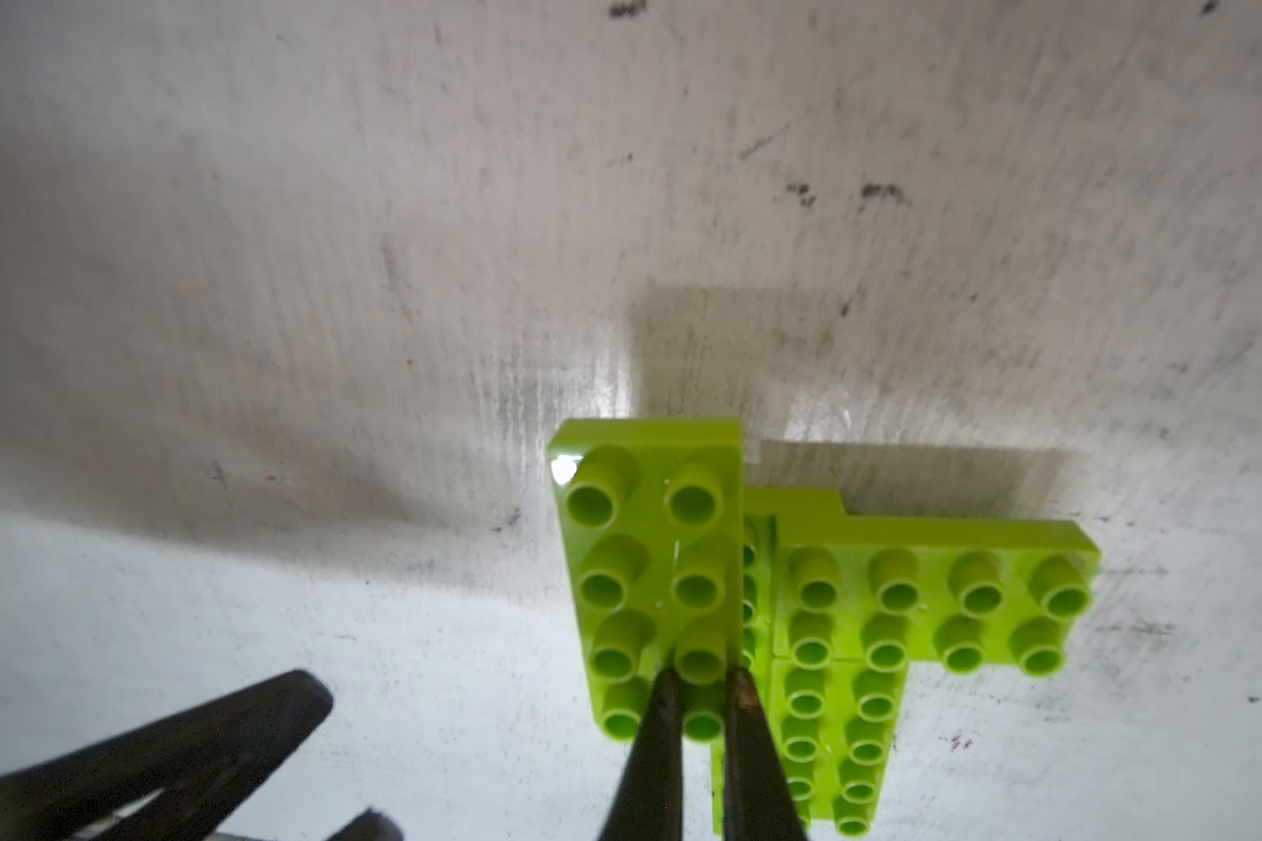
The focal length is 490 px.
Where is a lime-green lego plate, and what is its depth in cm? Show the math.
Pixel: (645, 478)
Endpoints: (572, 581), (742, 577)
Span in pixels = √((742 − 572)² + (581 − 577)²) = 170 px
Physical span ≈ 3.1 cm
Depth = focal length × physical span ÷ span in pixels = 490 × 3.1 ÷ 170 = 8.9 cm
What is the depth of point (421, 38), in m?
0.084
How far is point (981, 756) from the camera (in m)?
0.157
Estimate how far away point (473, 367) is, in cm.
10.8
